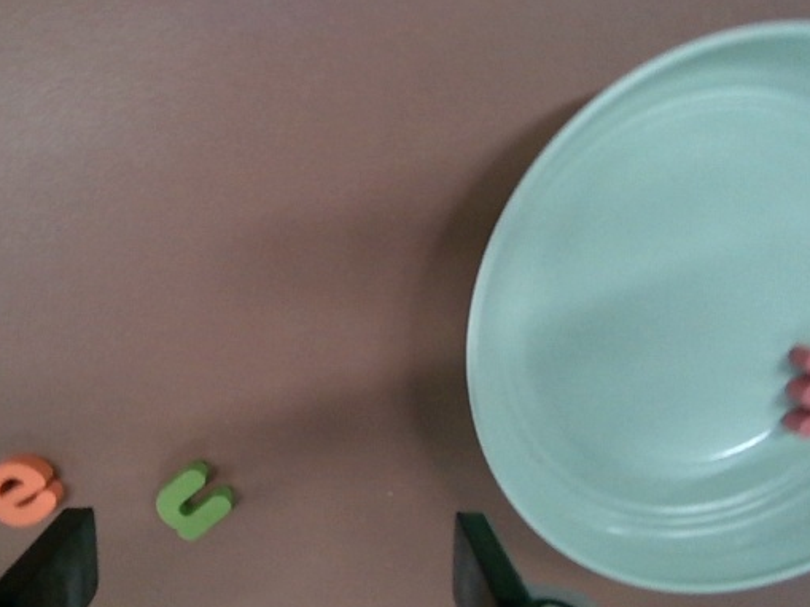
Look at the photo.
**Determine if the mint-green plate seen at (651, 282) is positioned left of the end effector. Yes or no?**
No

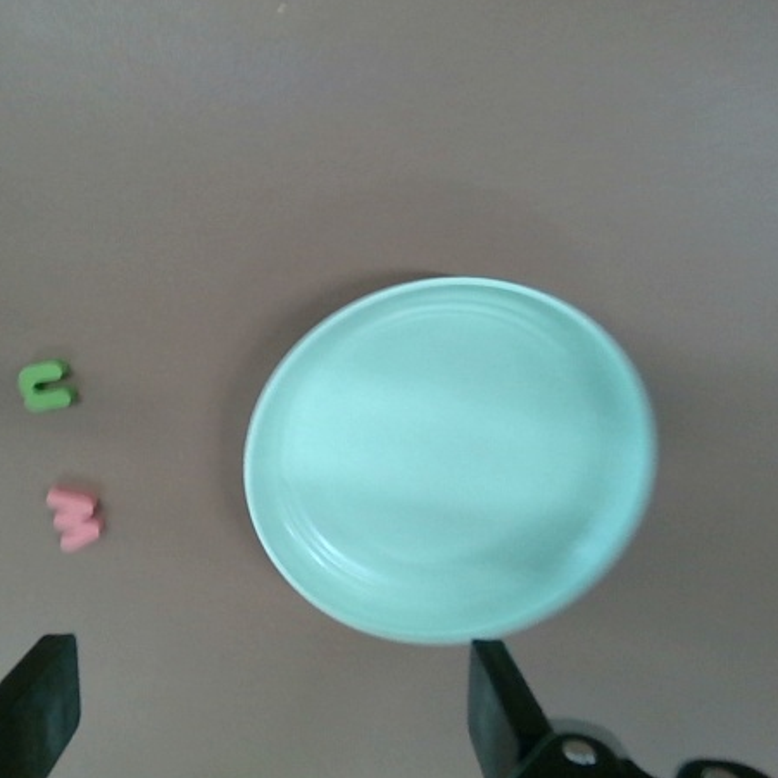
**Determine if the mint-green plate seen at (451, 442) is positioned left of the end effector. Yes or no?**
No

